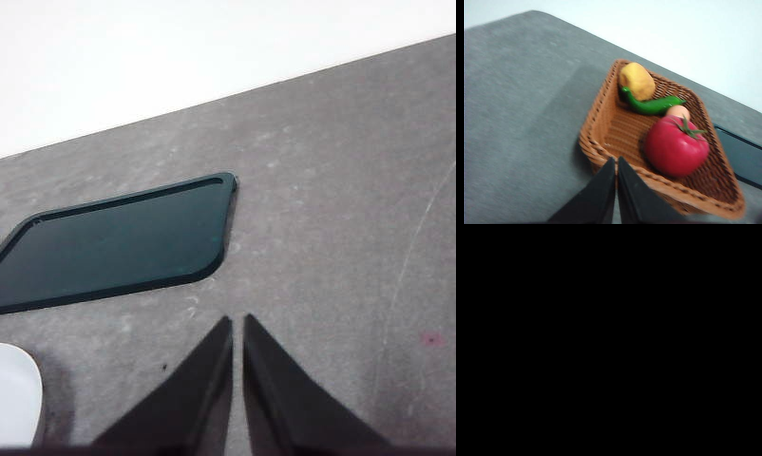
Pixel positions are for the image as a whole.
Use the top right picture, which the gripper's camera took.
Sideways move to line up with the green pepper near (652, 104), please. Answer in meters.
0.067m to the right
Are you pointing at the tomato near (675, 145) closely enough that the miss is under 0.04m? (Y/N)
N
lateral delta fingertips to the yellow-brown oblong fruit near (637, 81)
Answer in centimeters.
3.4cm to the right
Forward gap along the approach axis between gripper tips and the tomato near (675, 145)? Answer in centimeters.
11.7cm
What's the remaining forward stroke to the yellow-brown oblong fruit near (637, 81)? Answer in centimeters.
24.8cm
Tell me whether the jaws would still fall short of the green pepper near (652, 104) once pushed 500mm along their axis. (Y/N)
N
